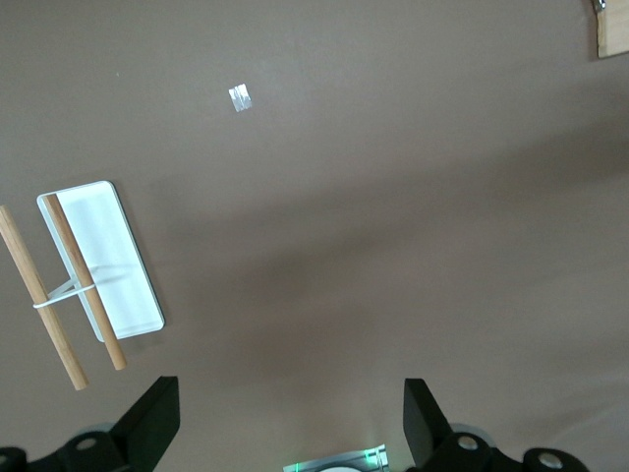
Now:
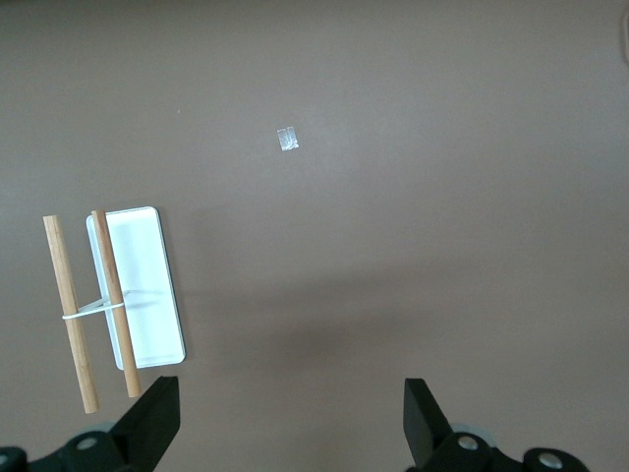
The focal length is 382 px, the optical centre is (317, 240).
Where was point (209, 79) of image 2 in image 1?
[147, 35]
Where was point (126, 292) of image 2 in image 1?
[94, 269]
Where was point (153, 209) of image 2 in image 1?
[108, 183]
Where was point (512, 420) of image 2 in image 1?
[470, 345]
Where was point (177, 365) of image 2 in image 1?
[158, 331]
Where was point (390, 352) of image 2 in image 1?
[359, 298]
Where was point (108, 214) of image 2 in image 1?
[60, 194]
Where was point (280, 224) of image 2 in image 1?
[242, 187]
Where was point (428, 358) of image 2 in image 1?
[395, 300]
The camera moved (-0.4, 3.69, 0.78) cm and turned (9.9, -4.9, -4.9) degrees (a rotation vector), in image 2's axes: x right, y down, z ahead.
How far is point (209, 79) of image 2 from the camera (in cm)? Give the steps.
Same point in image 1: (147, 35)
Lens distortion: small
With the camera's turn undone = (147, 35) rotated by (-9.9, 4.9, 4.9) degrees = (209, 107)
Disparity in y = 107 − 79 = 28 px
Pixels from centre = 107 − 240 = -133 px
Depth = (focal length × move down − pixels from centre × move ahead) / disparity = (382 × 3.69 − (-133) × 0.78) / 28 = (1409.58 − (-103.74)) / 28 = 1513.32 / 28 = 54.0 cm
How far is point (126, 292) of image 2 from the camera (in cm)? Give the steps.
Same point in image 1: (94, 269)
Lens distortion: small
With the camera's turn undone = (94, 269) rotated by (-9.9, 4.9, 4.9) degrees = (127, 316)
Disparity in y = 316 − 292 = 24 px
Pixels from centre = 316 − 240 = 76 px
Depth = (focal length × move down − pixels from centre × move ahead) / disparity = (382 × 3.69 − 76 × 0.78) / 24 = (1409.58 − 59.28) / 24 = 1350.3 / 24 = 56.3 cm
